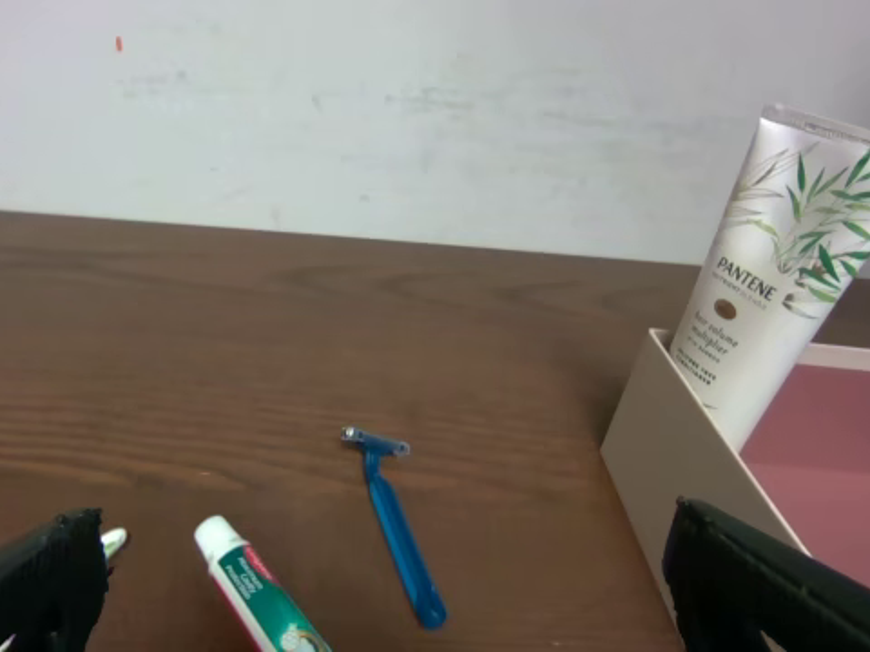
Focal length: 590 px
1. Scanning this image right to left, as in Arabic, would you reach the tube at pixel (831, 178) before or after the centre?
before
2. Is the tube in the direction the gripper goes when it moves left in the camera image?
no
